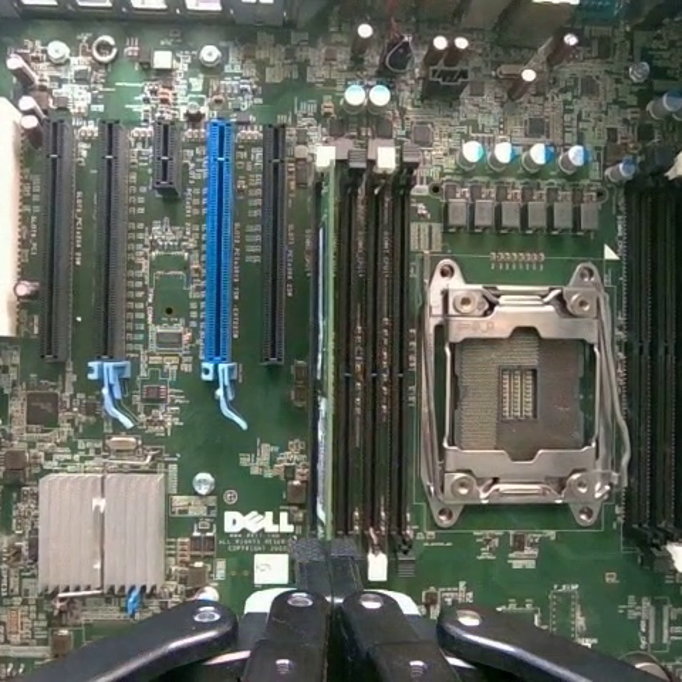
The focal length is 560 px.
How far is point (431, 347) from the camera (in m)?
0.217
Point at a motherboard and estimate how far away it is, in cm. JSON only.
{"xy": [250, 212], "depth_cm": 22.0}
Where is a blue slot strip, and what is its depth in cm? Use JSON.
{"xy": [219, 370], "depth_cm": 20.3}
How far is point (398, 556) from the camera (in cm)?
20.2
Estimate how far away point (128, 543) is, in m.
0.205
